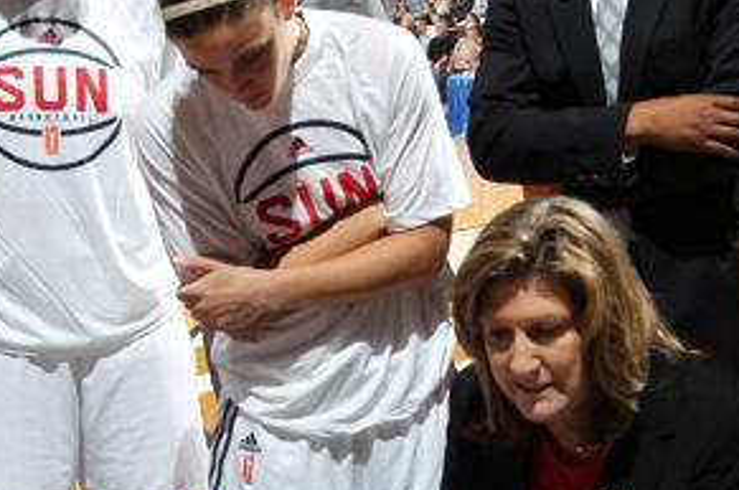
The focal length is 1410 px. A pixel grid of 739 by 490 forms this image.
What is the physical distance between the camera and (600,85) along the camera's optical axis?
268cm

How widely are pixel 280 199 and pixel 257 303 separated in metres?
0.22

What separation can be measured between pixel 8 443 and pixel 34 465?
71mm

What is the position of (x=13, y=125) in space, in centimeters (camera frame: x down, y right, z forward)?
(-24, -73, 297)

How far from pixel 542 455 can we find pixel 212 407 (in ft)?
14.0

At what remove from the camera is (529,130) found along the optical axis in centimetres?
267

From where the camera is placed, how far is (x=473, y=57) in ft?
56.9

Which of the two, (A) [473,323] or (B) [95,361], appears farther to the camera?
(B) [95,361]

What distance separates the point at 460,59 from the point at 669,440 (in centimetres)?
1535

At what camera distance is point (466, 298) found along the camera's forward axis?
227 cm

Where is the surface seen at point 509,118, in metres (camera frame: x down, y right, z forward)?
(-0.24, 0.27, 2.73)

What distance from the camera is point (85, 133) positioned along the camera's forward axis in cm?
299

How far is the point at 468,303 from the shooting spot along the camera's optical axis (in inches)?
89.2

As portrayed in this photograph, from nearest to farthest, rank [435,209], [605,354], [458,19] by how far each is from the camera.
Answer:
[605,354]
[435,209]
[458,19]

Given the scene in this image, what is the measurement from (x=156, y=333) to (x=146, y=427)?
0.20m

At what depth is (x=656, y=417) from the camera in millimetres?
2206

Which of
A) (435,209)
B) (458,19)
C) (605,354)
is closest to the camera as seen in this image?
(605,354)

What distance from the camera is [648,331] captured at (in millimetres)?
2244

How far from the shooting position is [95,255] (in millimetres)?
2987

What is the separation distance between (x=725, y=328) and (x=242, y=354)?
0.93 m

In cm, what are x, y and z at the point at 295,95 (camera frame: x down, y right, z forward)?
(-28, -14, 267)

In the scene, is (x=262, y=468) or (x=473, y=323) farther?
(x=262, y=468)

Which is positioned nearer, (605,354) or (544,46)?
(605,354)
